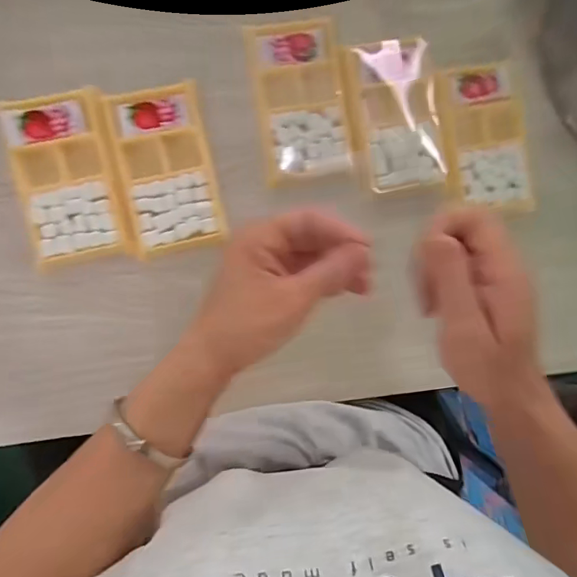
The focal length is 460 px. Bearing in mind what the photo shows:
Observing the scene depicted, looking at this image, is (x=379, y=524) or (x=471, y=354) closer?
(x=379, y=524)

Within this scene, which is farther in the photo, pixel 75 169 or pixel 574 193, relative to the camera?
pixel 574 193

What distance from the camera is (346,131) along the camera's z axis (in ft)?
1.326

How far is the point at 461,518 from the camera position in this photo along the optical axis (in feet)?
0.707

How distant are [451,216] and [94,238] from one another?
0.276m

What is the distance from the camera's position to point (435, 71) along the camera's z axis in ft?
1.348

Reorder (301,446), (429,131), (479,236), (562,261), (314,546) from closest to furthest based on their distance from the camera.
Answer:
(314,546)
(479,236)
(301,446)
(429,131)
(562,261)

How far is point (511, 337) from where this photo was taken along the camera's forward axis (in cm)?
24.6

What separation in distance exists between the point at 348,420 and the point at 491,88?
1.039ft

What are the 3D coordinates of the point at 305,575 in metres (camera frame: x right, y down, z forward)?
(0.007, 0.120, 0.194)

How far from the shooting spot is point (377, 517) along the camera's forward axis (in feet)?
0.698

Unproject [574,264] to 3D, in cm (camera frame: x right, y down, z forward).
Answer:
(28.2, -2.4, 45.7)

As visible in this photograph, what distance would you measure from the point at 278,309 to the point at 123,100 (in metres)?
0.247

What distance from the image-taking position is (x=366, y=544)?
20.3 cm

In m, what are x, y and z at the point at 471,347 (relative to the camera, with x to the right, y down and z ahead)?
(0.098, 0.032, 0.250)

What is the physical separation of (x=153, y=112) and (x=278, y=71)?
0.111 m

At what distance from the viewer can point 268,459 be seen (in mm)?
355

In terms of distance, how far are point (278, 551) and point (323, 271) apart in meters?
0.138

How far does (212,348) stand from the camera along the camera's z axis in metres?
0.257

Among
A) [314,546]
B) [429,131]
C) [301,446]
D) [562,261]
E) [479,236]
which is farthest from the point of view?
[562,261]

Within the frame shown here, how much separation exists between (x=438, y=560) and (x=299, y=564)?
5.8 cm

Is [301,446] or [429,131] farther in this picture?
[429,131]

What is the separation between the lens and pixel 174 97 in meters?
0.383
